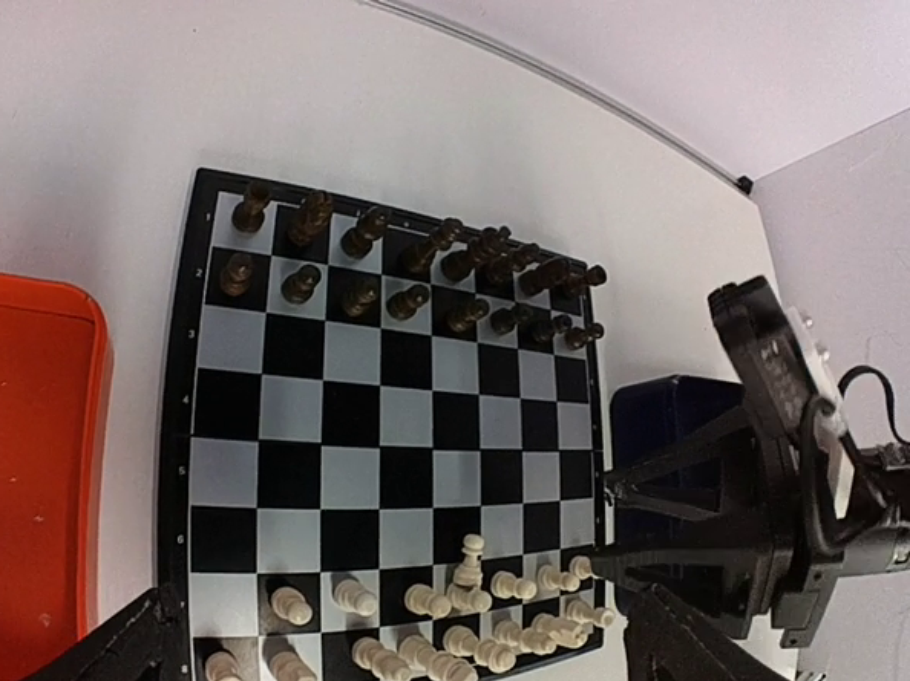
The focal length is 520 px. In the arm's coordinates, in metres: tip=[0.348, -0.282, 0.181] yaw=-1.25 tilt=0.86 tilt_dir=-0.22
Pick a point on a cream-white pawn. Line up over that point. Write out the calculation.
Cream-white pawn: pixel (288, 603)
Going straight down, the gripper lands at: (234, 548)
Error right in the picture ≈ 0.021 m
Error up in the picture ≈ -0.024 m
Picture right, in the arm's axes = (cos(yaw), sin(yaw)) = (cos(-1.25), sin(-1.25)) = (0.315, -0.949)
Picture up, in the arm's axes = (-sin(yaw), cos(yaw)) = (0.949, 0.315)
Move = error right × picture right + error up × picture up = 0.021 × (0.315, -0.949) + (-0.024) × (0.949, 0.315) = (-0.016, -0.027) m
Goal = tip + move = (0.348, -0.282) + (-0.016, -0.027) = (0.332, -0.309) m
Distance to move = √((-0.016)² + (-0.027)²) = 0.031 m
Lined up to begin with (within 0.02 m)? 0.031 ≥ 0.02, so no
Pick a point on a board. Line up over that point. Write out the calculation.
Board: pixel (336, 447)
Going straight down, the gripper lands at: (234, 548)
Error right in the picture ≈ 0.050 m
Error up in the picture ≈ 0.051 m
Picture right, in the arm's axes = (cos(yaw), sin(yaw)) = (cos(-1.25), sin(-1.25)) = (0.315, -0.949)
Picture up, in the arm's axes = (-sin(yaw), cos(yaw)) = (0.949, 0.315)
Move = error right × picture right + error up × picture up = 0.050 × (0.315, -0.949) + 0.051 × (0.949, 0.315) = (0.064, -0.031) m
Goal = tip + move = (0.348, -0.282) + (0.064, -0.031) = (0.412, -0.313) m
Distance to move = √(0.064² + (-0.031)²) = 0.071 m
Lined up to begin with (within 0.02 m)? 0.071 ≥ 0.02, so no
